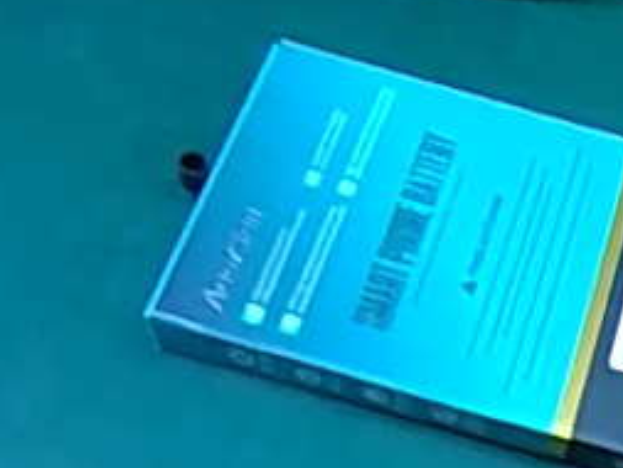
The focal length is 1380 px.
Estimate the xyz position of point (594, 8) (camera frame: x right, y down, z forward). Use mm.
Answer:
(73, -58, 349)

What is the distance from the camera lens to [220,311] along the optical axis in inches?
11.32

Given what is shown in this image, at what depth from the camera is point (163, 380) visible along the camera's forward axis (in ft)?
0.957

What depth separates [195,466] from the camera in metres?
0.283

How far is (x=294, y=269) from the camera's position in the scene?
29.2cm

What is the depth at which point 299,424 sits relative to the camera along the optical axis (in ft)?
0.940

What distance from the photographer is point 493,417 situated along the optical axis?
27.4 centimetres

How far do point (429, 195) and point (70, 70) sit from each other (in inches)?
3.82

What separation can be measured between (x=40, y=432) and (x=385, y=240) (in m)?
0.080

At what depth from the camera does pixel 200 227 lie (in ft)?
0.976

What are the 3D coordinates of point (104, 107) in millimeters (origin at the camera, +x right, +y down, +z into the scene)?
(-48, -30, 334)

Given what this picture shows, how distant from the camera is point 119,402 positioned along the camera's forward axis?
0.289m

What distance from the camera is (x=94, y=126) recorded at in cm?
33.0

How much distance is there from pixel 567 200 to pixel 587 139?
0.018 meters

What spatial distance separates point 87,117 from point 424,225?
88 mm

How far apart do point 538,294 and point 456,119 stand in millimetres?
49

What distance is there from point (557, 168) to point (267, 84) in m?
0.069

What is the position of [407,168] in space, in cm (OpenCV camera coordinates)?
(2.1, -1.4, 30.5)
